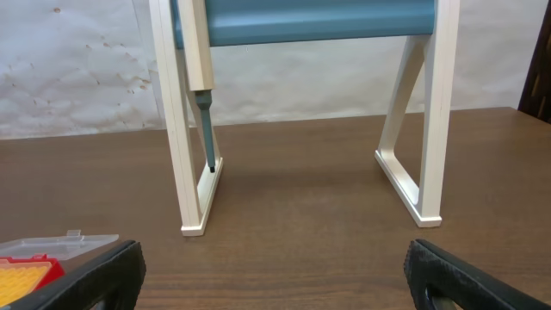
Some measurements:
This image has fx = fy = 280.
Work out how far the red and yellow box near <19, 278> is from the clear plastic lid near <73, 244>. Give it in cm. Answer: 11
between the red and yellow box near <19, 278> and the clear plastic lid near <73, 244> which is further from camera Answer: clear plastic lid
